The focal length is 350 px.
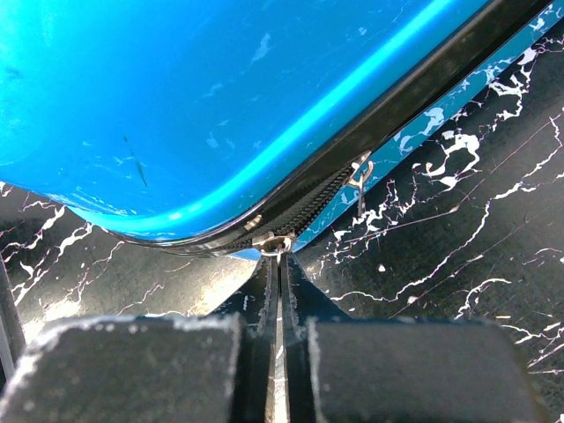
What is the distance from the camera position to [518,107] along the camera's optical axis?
229 millimetres

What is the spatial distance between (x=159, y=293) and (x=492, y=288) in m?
0.238

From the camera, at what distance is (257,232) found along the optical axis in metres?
0.137

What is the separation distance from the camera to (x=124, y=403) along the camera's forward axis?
0.030 meters

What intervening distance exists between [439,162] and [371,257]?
0.080 m

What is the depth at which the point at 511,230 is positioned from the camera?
21.3cm

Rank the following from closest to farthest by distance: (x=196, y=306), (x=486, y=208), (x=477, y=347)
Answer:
(x=477, y=347)
(x=486, y=208)
(x=196, y=306)

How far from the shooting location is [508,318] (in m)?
0.202

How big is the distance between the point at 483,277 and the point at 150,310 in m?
0.242

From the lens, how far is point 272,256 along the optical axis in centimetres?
13.6

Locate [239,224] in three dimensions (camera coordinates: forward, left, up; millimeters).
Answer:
(131, 17, -3)

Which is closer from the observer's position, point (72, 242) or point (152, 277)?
point (152, 277)

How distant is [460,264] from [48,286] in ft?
1.125

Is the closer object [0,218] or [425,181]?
[425,181]

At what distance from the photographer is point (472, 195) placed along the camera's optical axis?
0.737 feet

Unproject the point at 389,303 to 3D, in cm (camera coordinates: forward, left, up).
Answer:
(22.4, -6.7, -5.8)

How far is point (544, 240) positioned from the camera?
0.207 m

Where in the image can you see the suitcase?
(176, 97)
